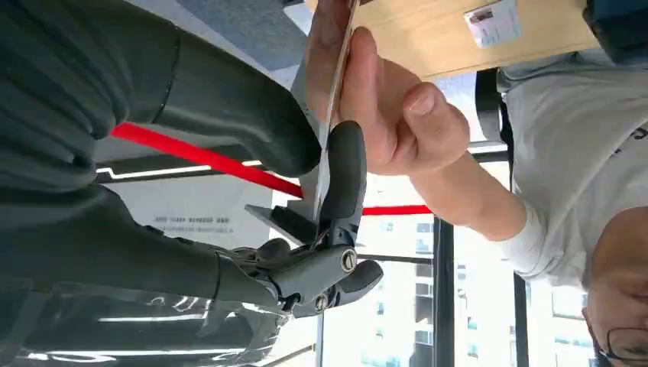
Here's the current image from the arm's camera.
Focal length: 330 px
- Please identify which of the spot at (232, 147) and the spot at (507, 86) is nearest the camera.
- The spot at (507, 86).
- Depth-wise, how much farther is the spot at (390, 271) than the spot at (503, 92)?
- 242.1 cm.
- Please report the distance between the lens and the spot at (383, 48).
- 46.9 cm.
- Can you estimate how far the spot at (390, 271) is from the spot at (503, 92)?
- 265.6 cm.
